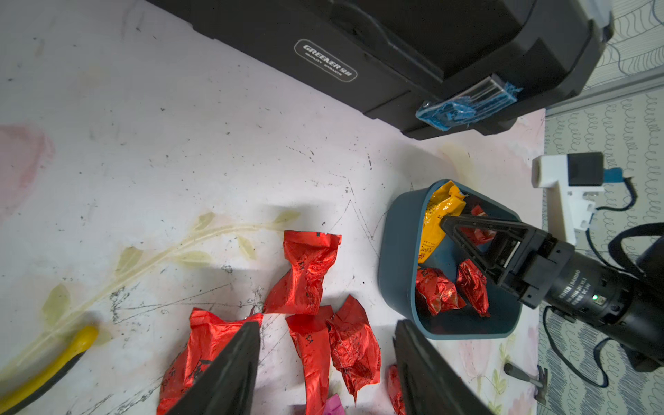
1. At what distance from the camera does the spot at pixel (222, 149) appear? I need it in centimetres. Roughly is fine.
21
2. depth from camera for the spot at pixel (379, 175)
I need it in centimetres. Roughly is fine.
30
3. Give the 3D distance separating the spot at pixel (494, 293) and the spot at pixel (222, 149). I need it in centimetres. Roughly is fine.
40
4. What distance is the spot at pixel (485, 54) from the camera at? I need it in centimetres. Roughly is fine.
16
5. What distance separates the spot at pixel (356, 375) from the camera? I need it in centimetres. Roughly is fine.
23
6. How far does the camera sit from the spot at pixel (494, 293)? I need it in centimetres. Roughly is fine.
34
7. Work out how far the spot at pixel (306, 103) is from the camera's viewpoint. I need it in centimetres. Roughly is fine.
25
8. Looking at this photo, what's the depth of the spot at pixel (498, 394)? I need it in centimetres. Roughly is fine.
43
